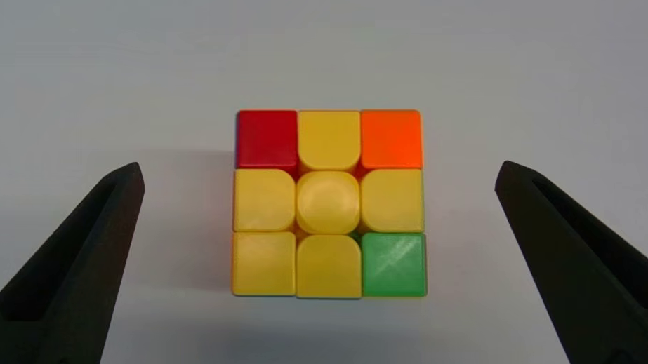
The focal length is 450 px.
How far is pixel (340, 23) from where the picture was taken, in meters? 0.215 m
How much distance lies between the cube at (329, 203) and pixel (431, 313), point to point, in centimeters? 8.3 cm
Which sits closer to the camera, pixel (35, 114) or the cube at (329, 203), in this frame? The cube at (329, 203)
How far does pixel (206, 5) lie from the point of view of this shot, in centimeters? 21.3 cm
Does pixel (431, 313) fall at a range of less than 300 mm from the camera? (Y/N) Y
